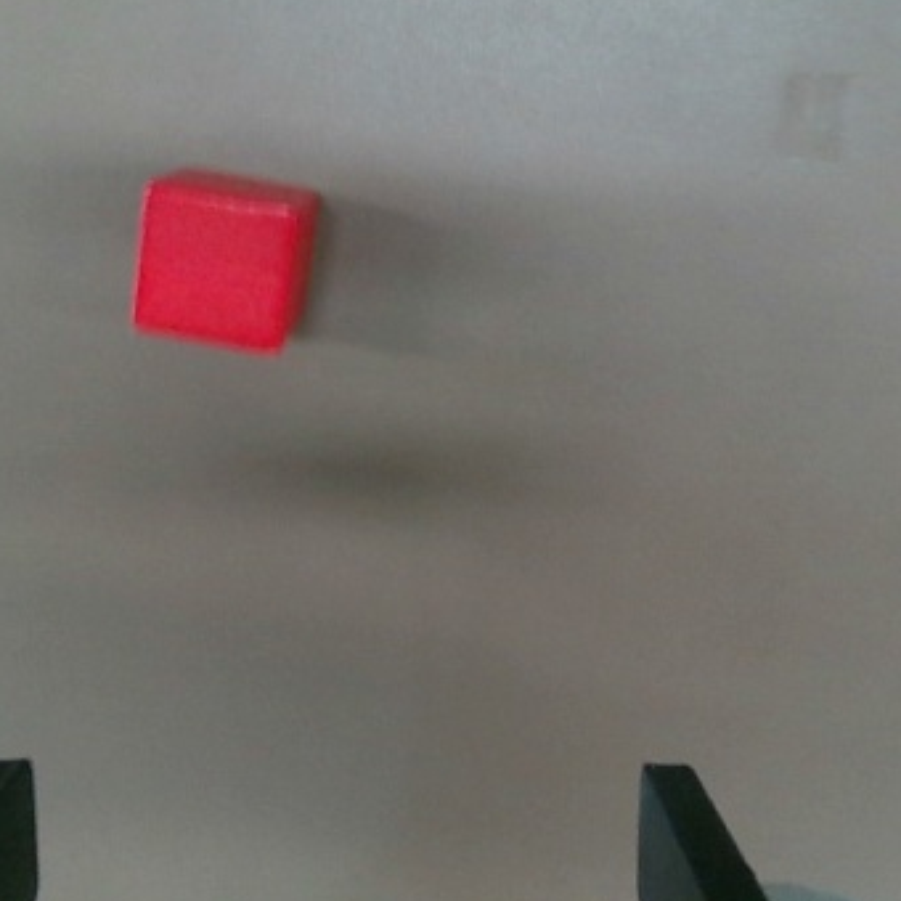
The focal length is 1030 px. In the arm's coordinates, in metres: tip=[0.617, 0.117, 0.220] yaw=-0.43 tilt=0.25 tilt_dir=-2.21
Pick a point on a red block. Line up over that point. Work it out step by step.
Red block: at (226, 261)
Going straight down, the gripper lands at: (409, 357)
Gap right in the image ≈ -0.056 m
Gap up in the image ≈ 0.046 m
Image right, in the arm's axes = (cos(yaw), sin(yaw)) = (cos(-0.43), sin(-0.43)) = (0.909, -0.417)
Image up, in the arm's axes = (-sin(yaw), cos(yaw)) = (0.417, 0.909)
Move = gap right × image right + gap up × image up = -0.056 × (0.909, -0.417) + 0.046 × (0.417, 0.909) = (-0.032, 0.065) m
New position = tip + move = (0.617, 0.117) + (-0.032, 0.065) = (0.585, 0.182) m
Length of the move = √((-0.032)² + 0.065²) = 0.072 m
Lined up to begin with (within 0.02 m)? 0.072 ≥ 0.02, so no
